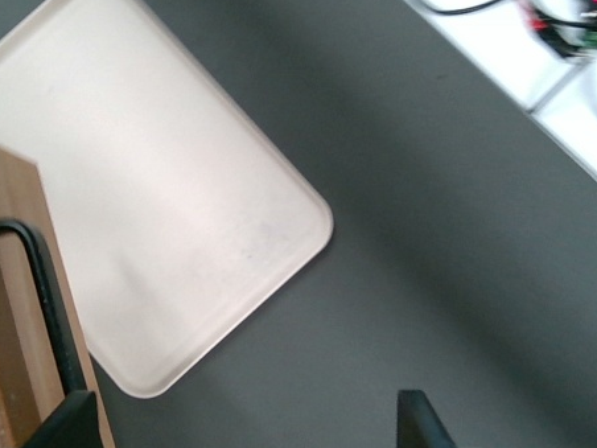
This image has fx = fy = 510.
**Question:** Please report the distance between the lens and point (540,443). (in mm) Tell me briefly.
**Answer:** Roughly 497 mm.

**Question:** Is point (447,416) less than 200 mm away from where the picture was taken? Reply YES or NO.
**Answer:** NO

**Question:** Point (322,436) — depth in mm? Tell me briefly.
**Answer:** Maybe 498 mm.

**Question:** Would you say point (587,149) lies more than 1000 mm from where the camera is? Reply YES or NO.
**Answer:** NO

**Question:** What's the distance to point (445,118) from the camera position in mm? Tell me briefly.
**Answer:** Maybe 517 mm.

**Question:** What distance is point (538,128) from the camera at in mm? Tell me briefly.
**Answer:** Maybe 516 mm.

**Question:** What's the range from the camera to point (69,86) in mm? Answer in a sentence.
**Answer:** The depth is 518 mm.

